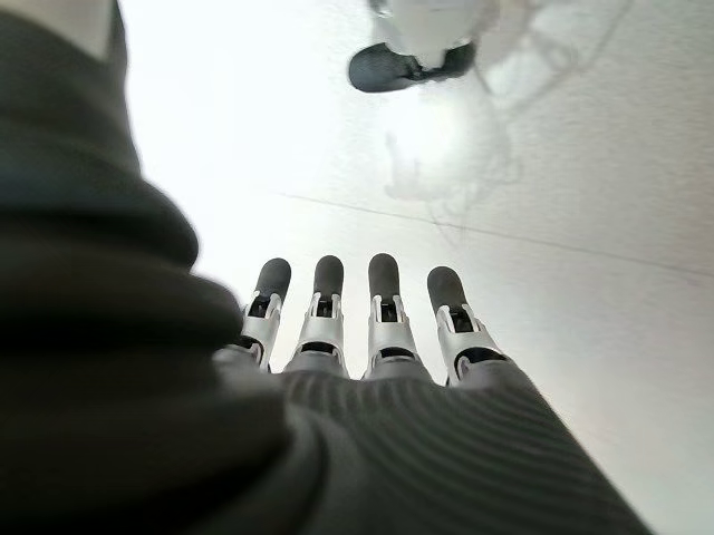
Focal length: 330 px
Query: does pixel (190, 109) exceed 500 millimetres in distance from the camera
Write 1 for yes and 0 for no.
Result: 1
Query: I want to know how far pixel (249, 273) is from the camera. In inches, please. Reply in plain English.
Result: The camera sees pixel (249, 273) at a depth of 30.1 inches.
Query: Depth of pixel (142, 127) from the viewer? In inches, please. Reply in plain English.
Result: From the viewpoint of this photo, pixel (142, 127) is 26.2 inches away.
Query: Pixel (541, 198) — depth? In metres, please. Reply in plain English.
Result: The camera sees pixel (541, 198) at a depth of 0.514 metres.
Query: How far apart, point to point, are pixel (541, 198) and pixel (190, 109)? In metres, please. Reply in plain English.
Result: The Euclidean distance from pixel (541, 198) to pixel (190, 109) measures 0.628 metres.
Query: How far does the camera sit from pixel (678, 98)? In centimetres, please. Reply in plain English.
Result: Pixel (678, 98) lies at roughly 40.4 centimetres from the camera.
